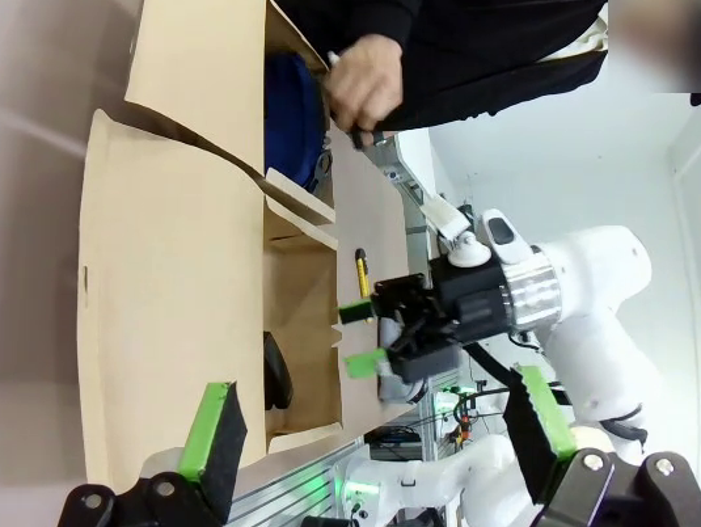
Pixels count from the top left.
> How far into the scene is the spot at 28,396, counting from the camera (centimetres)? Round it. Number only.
27
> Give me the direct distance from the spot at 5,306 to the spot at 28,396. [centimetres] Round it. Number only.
6
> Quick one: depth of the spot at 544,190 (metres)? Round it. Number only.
3.42
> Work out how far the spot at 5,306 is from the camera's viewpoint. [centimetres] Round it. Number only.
26
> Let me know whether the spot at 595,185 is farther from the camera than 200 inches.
No
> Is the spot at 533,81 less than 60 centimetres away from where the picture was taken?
No
